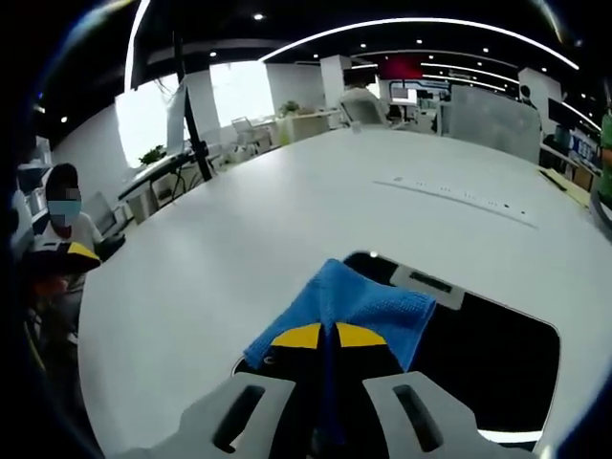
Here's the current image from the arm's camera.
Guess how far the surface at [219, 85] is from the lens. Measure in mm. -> It's roughly 3356 millimetres from the lens.
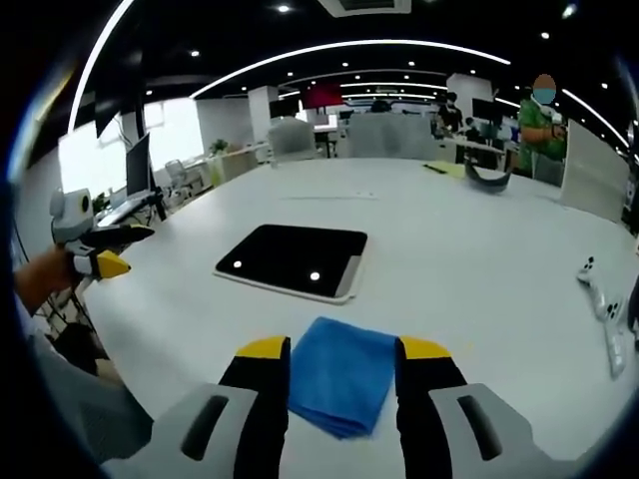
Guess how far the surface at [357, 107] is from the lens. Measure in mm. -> It's roughly 5741 millimetres from the lens.
